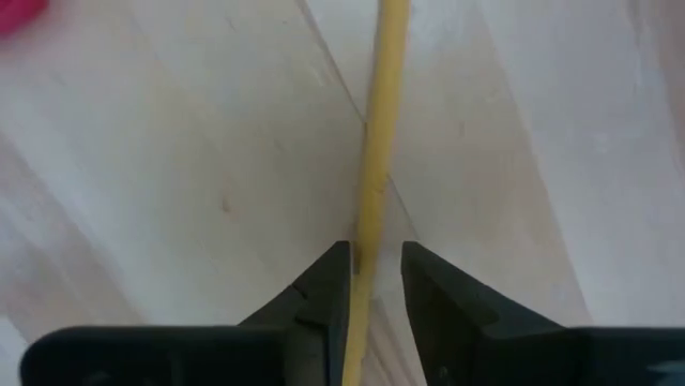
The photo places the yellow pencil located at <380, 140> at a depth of 10.2 centimetres.
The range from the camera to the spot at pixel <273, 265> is 11.2 centimetres.
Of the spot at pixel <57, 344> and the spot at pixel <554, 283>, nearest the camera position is the spot at pixel <57, 344>.
